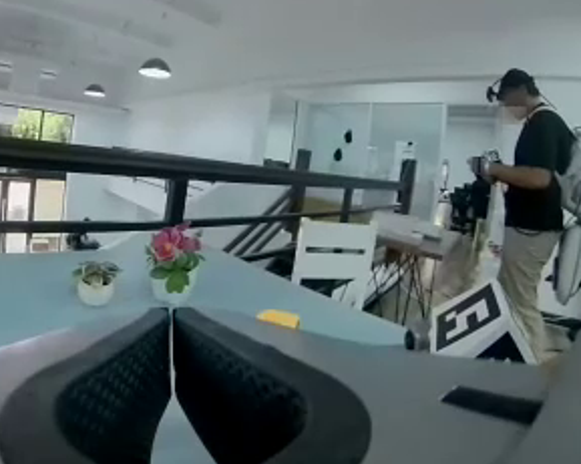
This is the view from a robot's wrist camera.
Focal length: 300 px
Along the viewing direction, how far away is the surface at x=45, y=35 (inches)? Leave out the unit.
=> 138
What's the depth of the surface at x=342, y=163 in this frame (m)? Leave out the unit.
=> 5.71
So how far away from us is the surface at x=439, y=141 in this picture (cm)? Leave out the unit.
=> 490
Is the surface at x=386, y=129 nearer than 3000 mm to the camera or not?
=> No.
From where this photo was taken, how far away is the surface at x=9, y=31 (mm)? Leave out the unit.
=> 3003
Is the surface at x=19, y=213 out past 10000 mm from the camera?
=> No.
